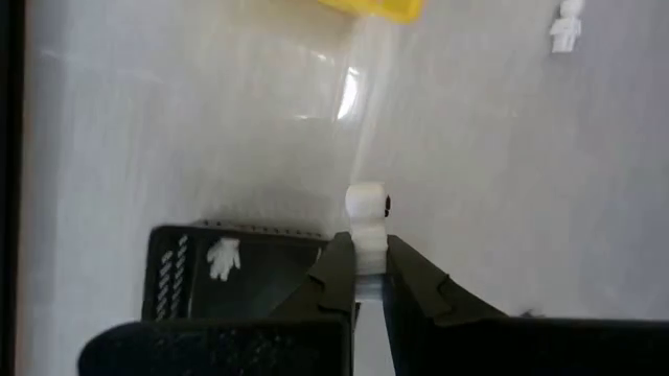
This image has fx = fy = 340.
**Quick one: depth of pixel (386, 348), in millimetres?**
Approximately 275 mm.

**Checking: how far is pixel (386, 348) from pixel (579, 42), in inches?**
Approximately 10.9 in.

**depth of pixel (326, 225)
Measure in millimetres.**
Approximately 236 mm.

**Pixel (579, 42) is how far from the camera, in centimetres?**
Approximately 24.8 cm.

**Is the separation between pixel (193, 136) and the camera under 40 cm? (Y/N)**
Y.

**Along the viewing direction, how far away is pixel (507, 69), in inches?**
Approximately 9.4 in.

